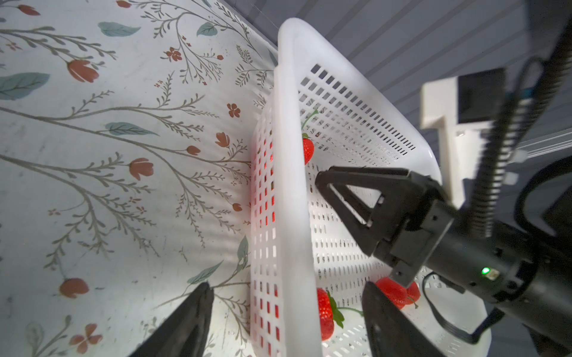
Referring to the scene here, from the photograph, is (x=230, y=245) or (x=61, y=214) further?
(x=230, y=245)

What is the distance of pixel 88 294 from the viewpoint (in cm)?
11.3

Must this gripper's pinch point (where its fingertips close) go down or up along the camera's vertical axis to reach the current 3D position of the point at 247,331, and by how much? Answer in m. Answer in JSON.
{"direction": "down", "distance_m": 0.067}

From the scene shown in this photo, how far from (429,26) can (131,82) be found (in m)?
0.413

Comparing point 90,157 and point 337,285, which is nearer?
point 90,157

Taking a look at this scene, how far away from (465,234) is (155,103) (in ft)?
0.832

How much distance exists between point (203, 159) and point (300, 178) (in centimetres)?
11.4

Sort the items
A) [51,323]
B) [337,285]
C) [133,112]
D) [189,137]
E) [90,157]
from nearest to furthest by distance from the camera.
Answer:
[51,323]
[90,157]
[133,112]
[189,137]
[337,285]

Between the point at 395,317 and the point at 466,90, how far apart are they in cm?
14.0

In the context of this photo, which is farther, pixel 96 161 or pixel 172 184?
pixel 172 184

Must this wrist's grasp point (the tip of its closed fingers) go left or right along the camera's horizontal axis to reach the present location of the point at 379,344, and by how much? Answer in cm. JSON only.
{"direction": "right", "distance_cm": 3.7}

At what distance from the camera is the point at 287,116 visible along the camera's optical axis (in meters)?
0.115

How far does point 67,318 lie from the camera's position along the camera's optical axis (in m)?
0.106

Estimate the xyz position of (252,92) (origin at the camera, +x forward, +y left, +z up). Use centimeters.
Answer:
(24.8, 4.1, 10.0)

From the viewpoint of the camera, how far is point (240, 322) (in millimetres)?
162

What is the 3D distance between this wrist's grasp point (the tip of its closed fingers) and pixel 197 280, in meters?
0.089

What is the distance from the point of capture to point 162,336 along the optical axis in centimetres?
6.4

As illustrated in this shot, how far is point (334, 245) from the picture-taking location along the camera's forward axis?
261mm

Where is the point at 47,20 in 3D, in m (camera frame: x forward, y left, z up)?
(0.136, 0.162, 0.101)

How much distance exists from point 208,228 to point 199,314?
91 millimetres

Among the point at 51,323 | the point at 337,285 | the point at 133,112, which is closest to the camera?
the point at 51,323

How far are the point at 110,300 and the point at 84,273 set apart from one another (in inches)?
0.82

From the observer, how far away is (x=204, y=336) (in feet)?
0.285

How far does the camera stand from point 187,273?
0.148m

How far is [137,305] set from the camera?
125 millimetres

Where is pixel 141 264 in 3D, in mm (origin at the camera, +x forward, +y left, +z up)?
(132, 95, -53)

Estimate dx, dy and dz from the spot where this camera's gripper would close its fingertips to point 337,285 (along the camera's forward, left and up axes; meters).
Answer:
(0.149, -0.062, -0.072)
